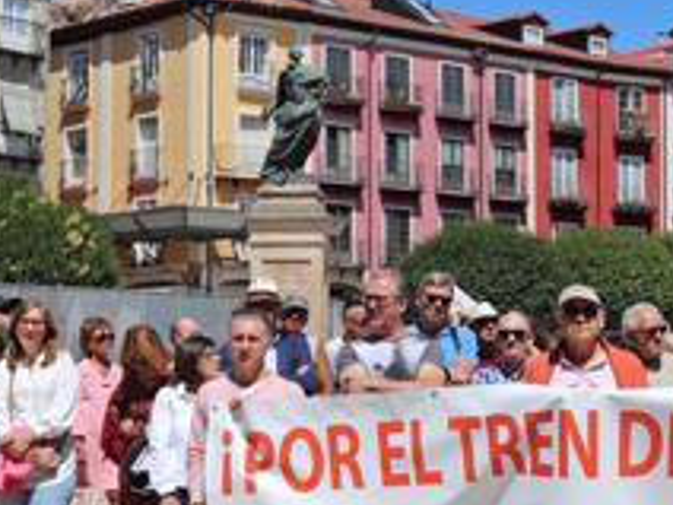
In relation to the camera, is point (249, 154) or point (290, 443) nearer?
point (290, 443)

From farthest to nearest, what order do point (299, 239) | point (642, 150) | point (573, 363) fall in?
1. point (642, 150)
2. point (299, 239)
3. point (573, 363)

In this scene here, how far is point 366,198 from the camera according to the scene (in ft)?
188

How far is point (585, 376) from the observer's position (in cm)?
710

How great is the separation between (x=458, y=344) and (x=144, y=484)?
100.0 inches

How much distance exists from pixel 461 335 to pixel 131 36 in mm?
47730

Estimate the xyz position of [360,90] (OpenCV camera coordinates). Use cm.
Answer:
(82, -551, 5716)

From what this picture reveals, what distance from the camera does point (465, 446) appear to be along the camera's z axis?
23.3ft

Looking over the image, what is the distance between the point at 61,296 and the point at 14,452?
63.9ft

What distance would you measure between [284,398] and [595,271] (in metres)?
49.2

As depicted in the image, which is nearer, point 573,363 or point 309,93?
point 573,363

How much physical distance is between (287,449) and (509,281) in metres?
46.6

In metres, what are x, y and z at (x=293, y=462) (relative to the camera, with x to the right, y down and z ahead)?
(-0.18, 0.91, 7.31)

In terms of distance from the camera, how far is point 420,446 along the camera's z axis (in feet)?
23.5

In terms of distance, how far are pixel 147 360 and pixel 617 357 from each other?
8.47 ft

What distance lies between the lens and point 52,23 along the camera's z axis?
5921cm

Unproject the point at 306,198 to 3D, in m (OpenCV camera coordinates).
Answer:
(-0.41, -0.74, 23.11)

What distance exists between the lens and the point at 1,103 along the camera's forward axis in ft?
166

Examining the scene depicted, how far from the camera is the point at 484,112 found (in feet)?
198

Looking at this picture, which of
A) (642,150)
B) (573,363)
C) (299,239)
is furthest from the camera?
(642,150)

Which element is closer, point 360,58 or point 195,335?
point 195,335

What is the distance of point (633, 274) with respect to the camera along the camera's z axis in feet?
182

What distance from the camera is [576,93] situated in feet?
207
